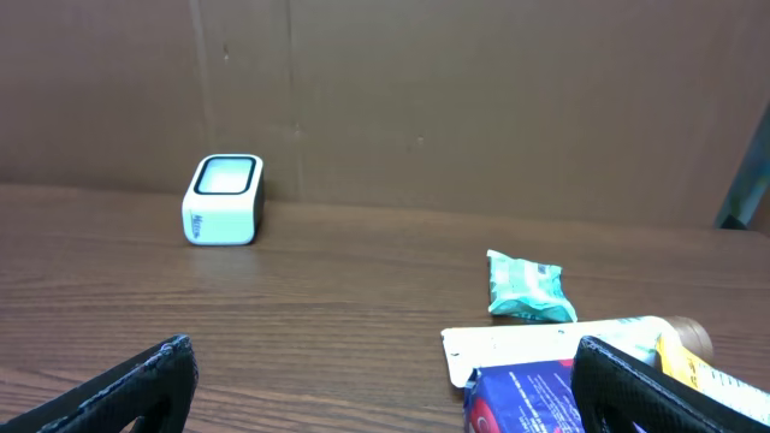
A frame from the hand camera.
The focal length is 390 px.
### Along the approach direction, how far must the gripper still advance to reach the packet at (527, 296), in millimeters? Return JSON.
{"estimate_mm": 241}

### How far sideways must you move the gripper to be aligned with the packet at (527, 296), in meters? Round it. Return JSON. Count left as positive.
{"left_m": -0.14}

